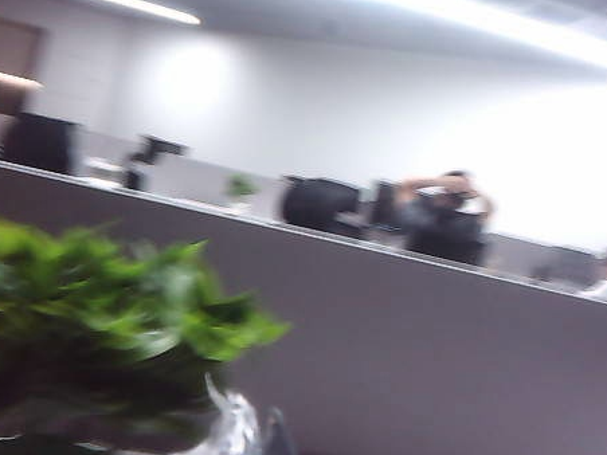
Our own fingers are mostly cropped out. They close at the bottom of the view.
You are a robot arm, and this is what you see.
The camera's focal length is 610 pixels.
Q: Distance of the leafy potted plant at column 78, row 325 from the gripper fingertips, in m? Format: JSON
A: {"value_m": 0.319}
